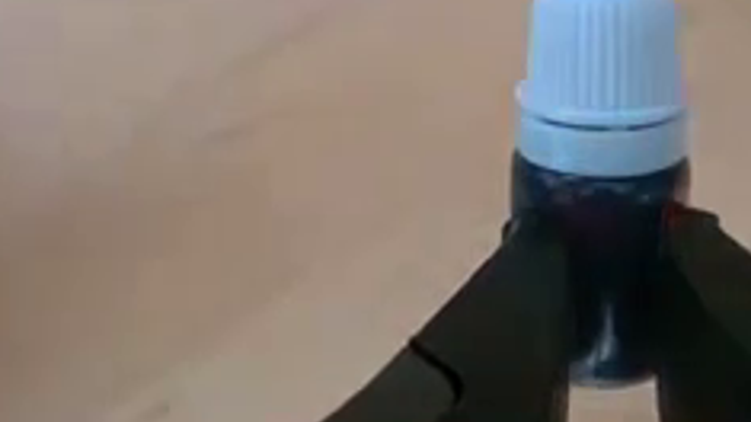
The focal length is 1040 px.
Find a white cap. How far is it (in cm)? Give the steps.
Position in the image: (602, 87)
Edges: (532, 41), (675, 41)
Span in pixels = 675 - 532 = 143 px
True span: about 1.4 cm
Depth = focal length * true span / span in pixels = 1040 * 1.4 / 143 = 10.2 cm
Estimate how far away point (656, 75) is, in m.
0.103
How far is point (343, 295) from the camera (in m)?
0.229
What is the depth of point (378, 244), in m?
0.227
